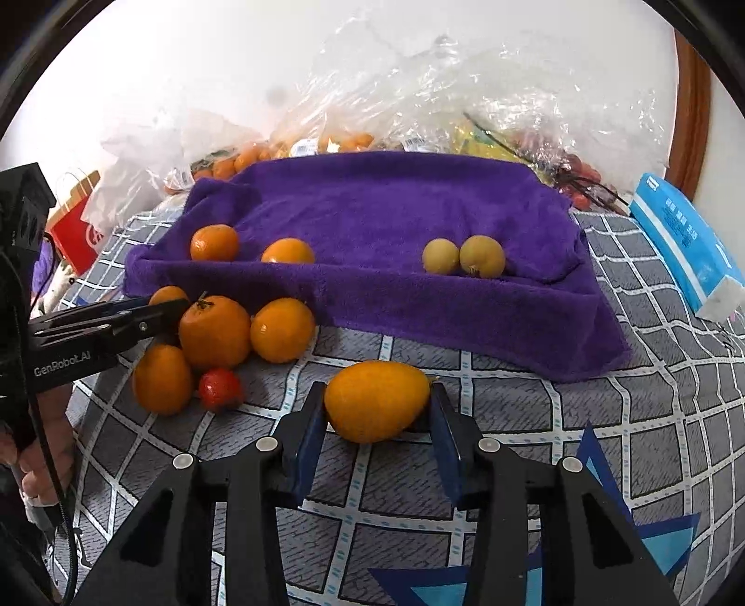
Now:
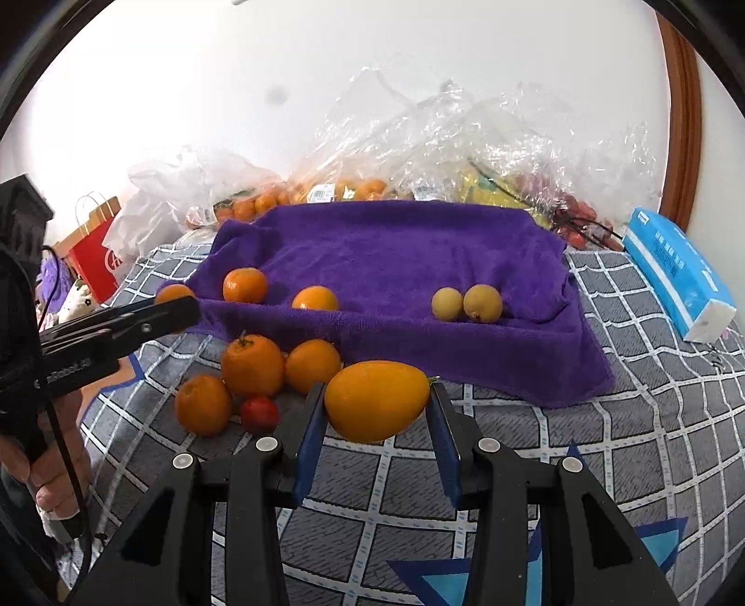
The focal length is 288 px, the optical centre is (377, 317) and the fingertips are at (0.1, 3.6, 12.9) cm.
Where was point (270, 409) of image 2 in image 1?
[233, 382]
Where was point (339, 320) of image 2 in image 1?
[312, 274]
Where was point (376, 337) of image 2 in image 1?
[357, 294]
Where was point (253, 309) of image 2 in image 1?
[217, 266]
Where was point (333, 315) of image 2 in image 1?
[306, 268]
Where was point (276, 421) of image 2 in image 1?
[240, 397]
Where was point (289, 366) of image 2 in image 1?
[254, 330]
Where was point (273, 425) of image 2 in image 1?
[238, 402]
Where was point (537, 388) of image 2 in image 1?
[547, 358]
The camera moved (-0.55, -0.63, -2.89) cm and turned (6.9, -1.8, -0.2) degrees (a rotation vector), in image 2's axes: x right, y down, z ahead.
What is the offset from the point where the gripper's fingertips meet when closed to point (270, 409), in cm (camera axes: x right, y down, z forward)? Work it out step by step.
Match in image 1: (233, 382)
Lens distortion: too large to triangulate
Depth by eye ≈ 15.1 cm
Right of the camera ≈ -6.2 cm
Down from the camera ≈ 5.2 cm
Offset = (right, down, depth) − fingertips = (-6.2, 5.2, 15.1) − (0.1, 3.6, 12.9) = (-6.3, 1.6, 2.2) cm
Between the fingers? no
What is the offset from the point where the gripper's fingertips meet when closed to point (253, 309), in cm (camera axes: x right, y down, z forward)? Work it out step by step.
Match in image 1: (217, 266)
Lens distortion: too large to triangulate
Depth by eye ≈ 19.1 cm
Right of the camera ≈ -8.9 cm
Down from the camera ≈ -0.6 cm
Offset = (right, down, depth) − fingertips = (-8.9, -0.6, 19.1) − (0.1, 3.6, 12.9) = (-9.0, -4.2, 6.2) cm
Between the fingers? no
